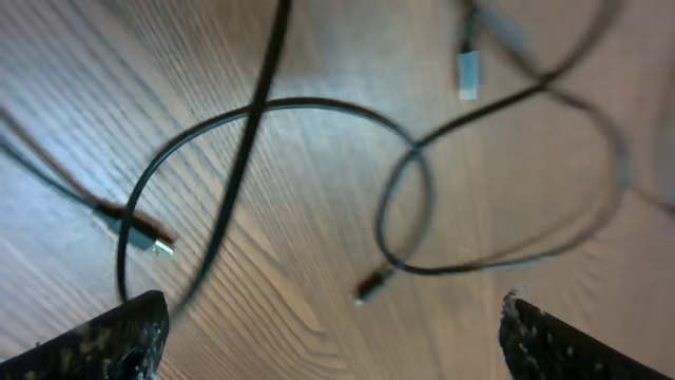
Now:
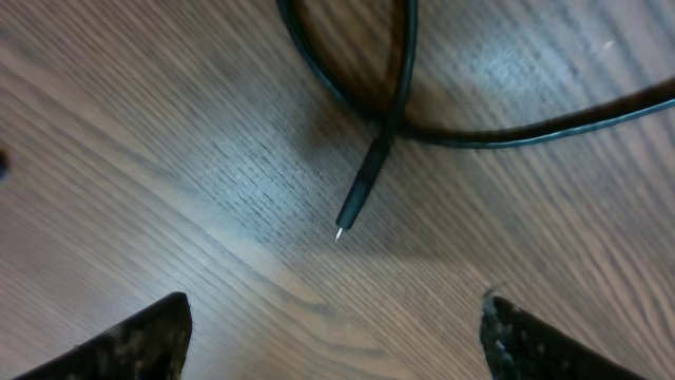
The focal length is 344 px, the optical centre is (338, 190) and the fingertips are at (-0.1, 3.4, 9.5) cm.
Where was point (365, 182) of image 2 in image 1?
[378, 284]
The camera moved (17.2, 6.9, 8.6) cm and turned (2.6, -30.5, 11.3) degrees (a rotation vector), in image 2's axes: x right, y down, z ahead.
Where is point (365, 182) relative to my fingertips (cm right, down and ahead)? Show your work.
In image 1: (378, 284)
Lens distortion: small
With the camera's turn undone = (378, 284) rotated by (-2.6, 30.5, -11.3) degrees = (628, 295)
Parallax in x = 628 - 365 = 263 px
Pixels from centre = 628 - 338 = 290 px
Depth = (focal length * move right - pixels from centre * move ahead) / parallax = (344 * 17.2 - 290 * 8.6) / 263 = (5916.8 - 2494) / 263 = 3422.8 / 263 = 13.0 cm
Right of the camera = (x - centre x) * depth / focal length = (365 - 338) * 13.0 / 344 = 1.0 cm
Down from the camera = (y - centre y) * depth / focal length = (182 - 190) * 13.0 / 344 = -0.3 cm
From the fingertips = (right, down, depth) - fingertips = (1.0, -0.3, 13.0) - (-0.1, 3.4, 9.5) = (1.1, -3.7, 3.5) cm
Is that point where the fingertips would close? no
